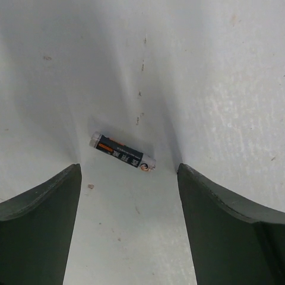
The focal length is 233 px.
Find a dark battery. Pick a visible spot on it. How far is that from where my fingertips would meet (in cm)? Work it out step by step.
Where the fingertips would meet: at (128, 170), depth: about 14.9 cm
Dark battery: at (121, 151), depth: about 14.8 cm
Forward = object depth - fingertip depth = 14.8 - 14.9 = -0.1 cm
Right of the fingertips: about -0.5 cm
Down from the fingertips: about -1.2 cm
Straight-line distance = sqrt(forward^2 + right^2 + down^2) = sqrt((-0.1)^2 + (-0.5)^2 + (-1.2)^2) = 1.3 cm
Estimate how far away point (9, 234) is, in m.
0.062
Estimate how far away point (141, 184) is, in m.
0.159
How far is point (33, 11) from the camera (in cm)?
13.1
